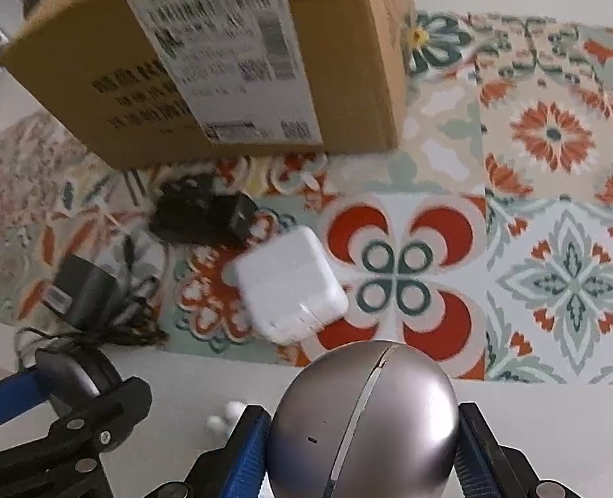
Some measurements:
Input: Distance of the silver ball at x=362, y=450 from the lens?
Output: The silver ball at x=362, y=450 sits about 8.8 cm away.
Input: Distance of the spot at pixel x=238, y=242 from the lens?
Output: The spot at pixel x=238, y=242 sits about 23.1 cm away.
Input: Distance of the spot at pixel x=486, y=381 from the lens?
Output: The spot at pixel x=486, y=381 sits about 16.5 cm away.
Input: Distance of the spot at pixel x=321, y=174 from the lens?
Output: The spot at pixel x=321, y=174 sits about 24.4 cm away.
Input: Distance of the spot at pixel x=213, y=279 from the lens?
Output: The spot at pixel x=213, y=279 sits about 23.6 cm away.
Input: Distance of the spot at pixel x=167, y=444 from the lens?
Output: The spot at pixel x=167, y=444 sits about 20.0 cm away.
